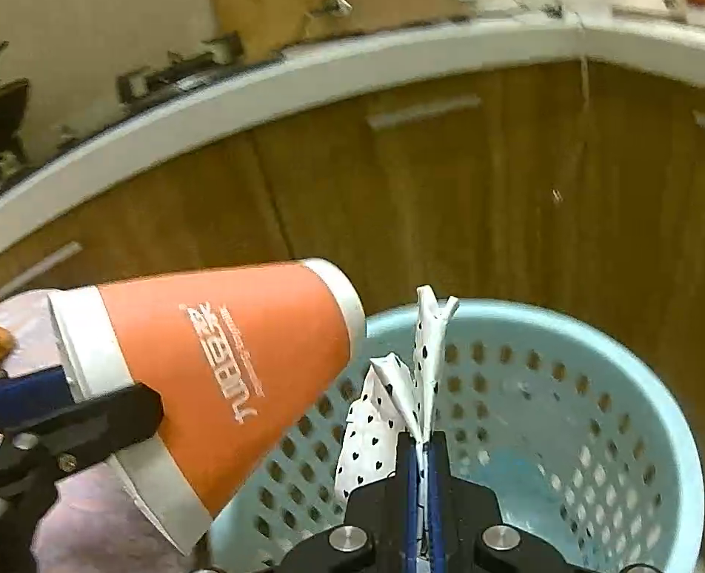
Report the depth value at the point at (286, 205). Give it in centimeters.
52.7 centimeters.

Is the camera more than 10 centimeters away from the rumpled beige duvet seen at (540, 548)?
I'd need a view that shows the rumpled beige duvet, and this one doesn't.

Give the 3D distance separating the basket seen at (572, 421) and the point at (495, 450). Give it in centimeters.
9.2 centimeters.

